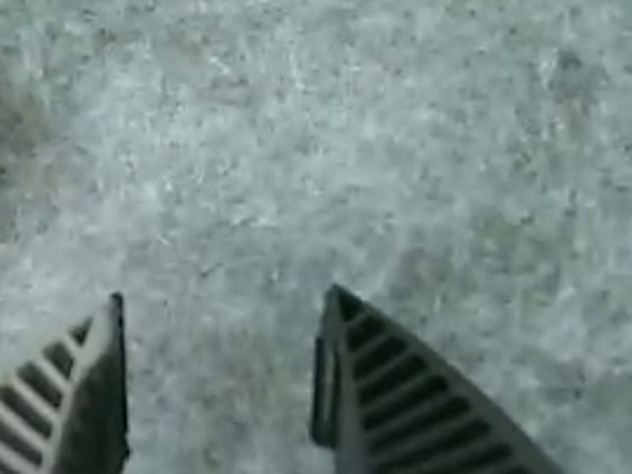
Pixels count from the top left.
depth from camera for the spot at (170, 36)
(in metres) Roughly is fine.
approximately 0.17 metres

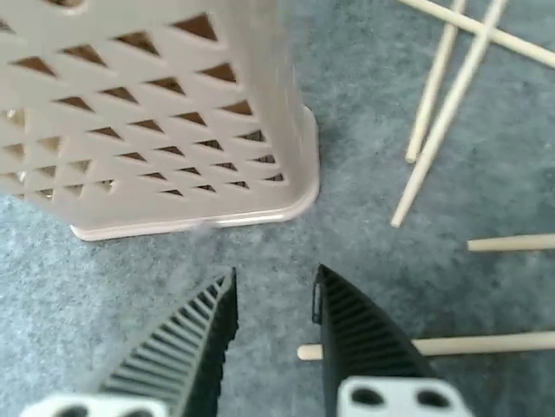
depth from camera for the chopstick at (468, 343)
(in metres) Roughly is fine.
approximately 0.15 metres

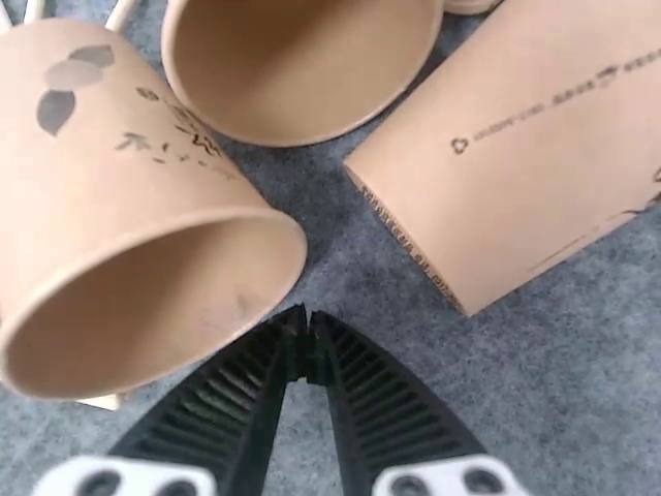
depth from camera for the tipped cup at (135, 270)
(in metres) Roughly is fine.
approximately 0.15 metres

